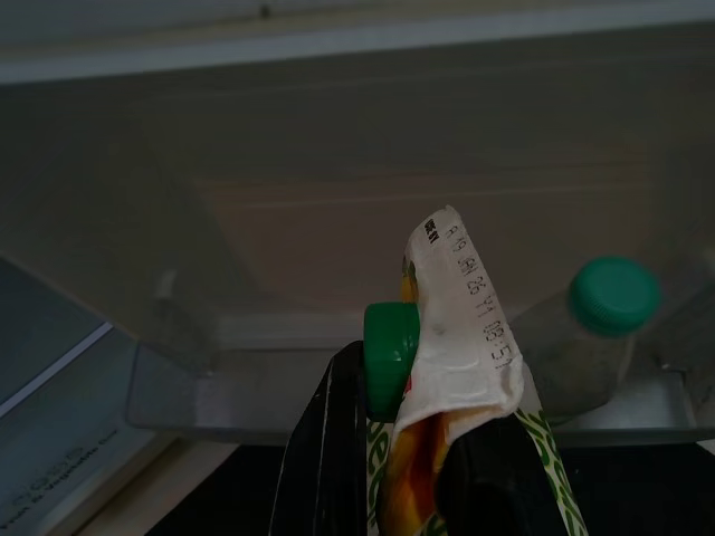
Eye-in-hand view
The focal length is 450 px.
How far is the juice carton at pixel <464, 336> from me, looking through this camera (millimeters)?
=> 74 millimeters
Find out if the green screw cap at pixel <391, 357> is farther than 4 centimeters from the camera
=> yes
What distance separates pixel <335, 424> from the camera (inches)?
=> 2.8 inches
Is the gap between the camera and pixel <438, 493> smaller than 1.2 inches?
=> no
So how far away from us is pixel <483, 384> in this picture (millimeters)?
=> 67 millimeters
